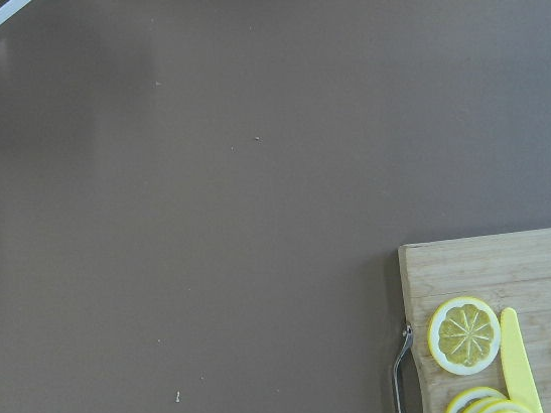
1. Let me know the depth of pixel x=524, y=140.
402 mm
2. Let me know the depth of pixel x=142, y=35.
373 mm
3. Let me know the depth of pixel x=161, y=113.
370 mm
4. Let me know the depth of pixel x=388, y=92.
392 mm
